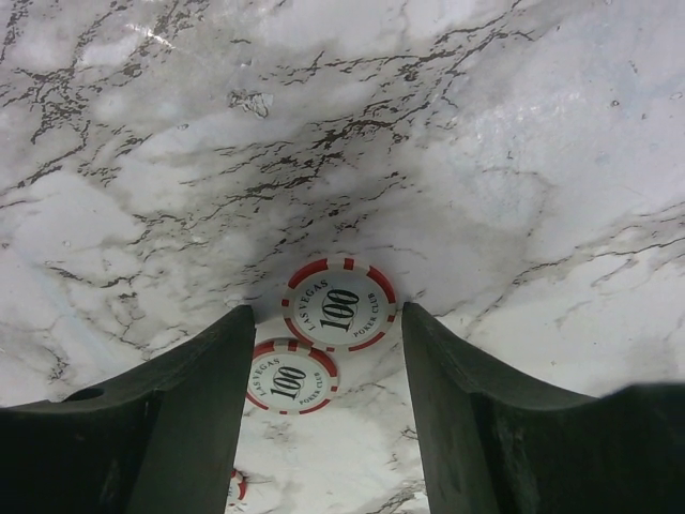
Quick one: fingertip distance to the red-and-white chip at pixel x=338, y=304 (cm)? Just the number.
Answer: 0.5
